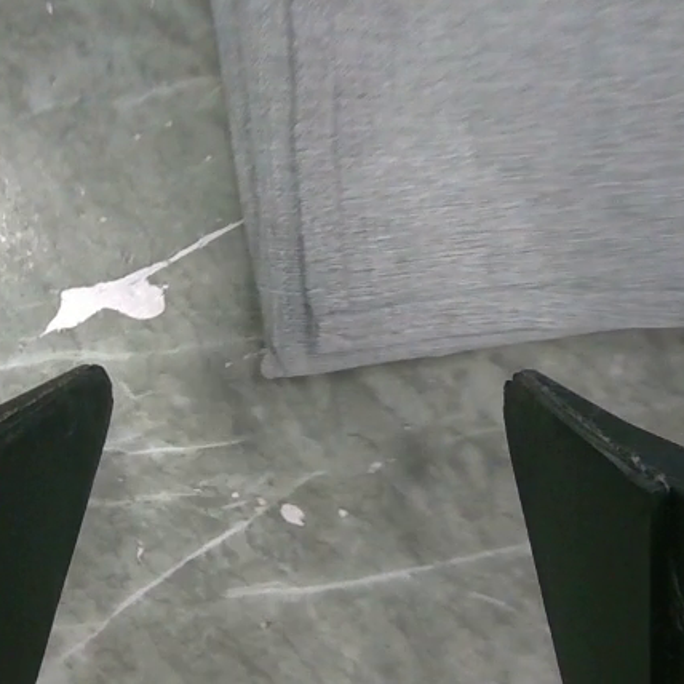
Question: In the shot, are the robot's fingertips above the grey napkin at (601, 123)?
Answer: No.

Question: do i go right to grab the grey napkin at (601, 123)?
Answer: Yes.

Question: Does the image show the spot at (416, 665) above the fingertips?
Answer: No.

